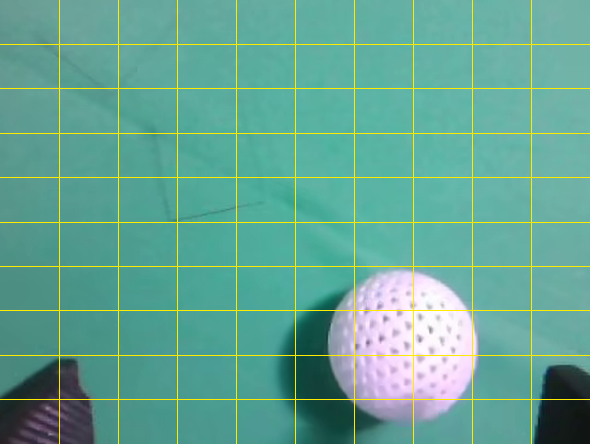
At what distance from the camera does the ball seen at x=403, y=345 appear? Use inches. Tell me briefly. 6.5 inches.
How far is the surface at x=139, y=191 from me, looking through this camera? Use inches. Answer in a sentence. Its depth is about 8.4 inches.
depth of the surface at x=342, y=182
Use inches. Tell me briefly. 8.3 inches or so.
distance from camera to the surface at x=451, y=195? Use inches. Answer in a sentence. Its depth is about 8.2 inches.
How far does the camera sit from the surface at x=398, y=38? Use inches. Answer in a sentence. The surface at x=398, y=38 sits about 8.5 inches away.
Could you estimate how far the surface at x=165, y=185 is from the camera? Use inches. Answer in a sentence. It's about 8.4 inches away.
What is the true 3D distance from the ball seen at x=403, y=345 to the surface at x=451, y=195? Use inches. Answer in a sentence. They're about 2.5 inches apart.
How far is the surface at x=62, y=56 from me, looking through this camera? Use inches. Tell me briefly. Around 8.7 inches.
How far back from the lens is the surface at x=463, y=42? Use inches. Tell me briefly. Roughly 8.4 inches.
